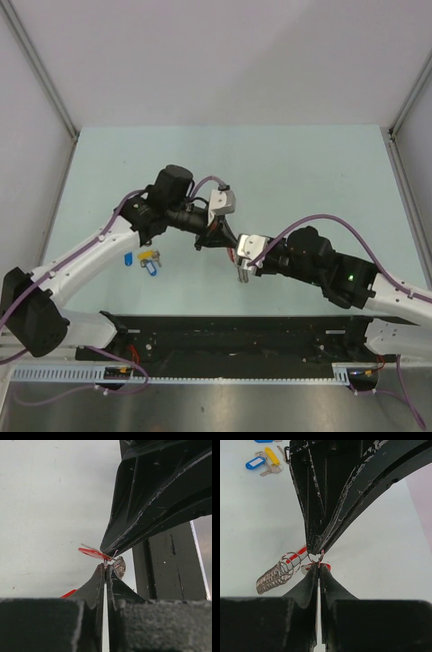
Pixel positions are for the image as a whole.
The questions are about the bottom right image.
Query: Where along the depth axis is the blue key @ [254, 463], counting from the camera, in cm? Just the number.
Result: 37.0
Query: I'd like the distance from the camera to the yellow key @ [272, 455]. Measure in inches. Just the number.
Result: 15.6
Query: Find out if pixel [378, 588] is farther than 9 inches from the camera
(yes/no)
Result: yes
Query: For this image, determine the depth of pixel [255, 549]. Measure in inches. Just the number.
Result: 13.2
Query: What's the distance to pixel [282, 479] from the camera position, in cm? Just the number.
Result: 40.3
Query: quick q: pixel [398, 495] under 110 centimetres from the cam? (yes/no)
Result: yes
